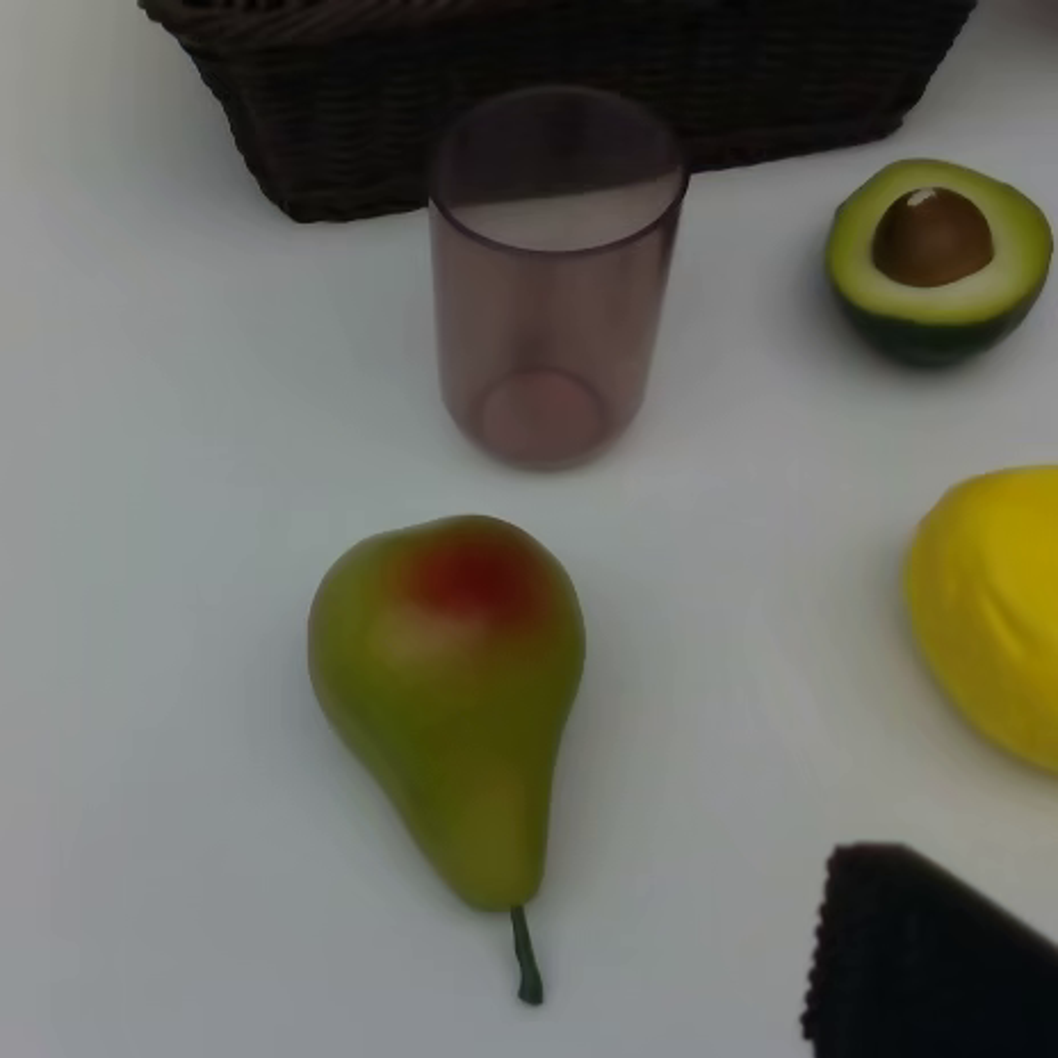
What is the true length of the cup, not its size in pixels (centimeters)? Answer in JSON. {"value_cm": 11}
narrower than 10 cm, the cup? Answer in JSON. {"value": true}
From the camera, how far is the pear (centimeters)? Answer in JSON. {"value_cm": 33}
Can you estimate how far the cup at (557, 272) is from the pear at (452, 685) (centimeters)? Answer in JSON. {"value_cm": 11}
